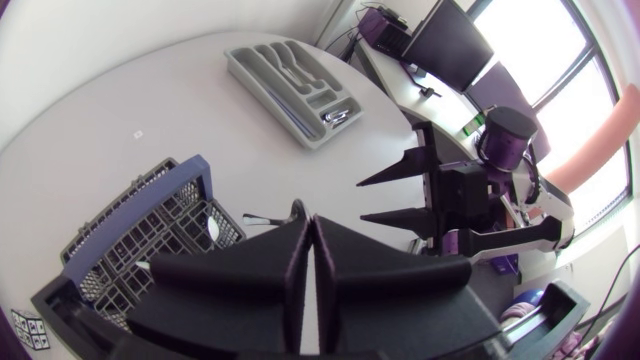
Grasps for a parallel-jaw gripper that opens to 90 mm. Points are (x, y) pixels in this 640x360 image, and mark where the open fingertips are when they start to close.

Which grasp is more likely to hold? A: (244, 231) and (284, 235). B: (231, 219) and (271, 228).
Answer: B

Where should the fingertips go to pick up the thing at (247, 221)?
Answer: [[249, 232], [253, 212]]

